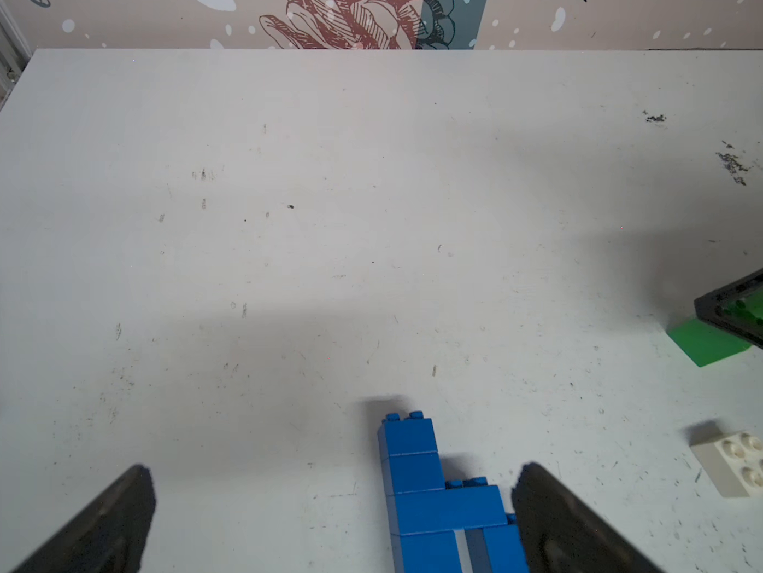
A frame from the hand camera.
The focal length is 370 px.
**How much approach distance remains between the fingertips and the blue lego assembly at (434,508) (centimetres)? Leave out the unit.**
7.0

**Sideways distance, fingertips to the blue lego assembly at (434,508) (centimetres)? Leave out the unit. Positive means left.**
-5.9

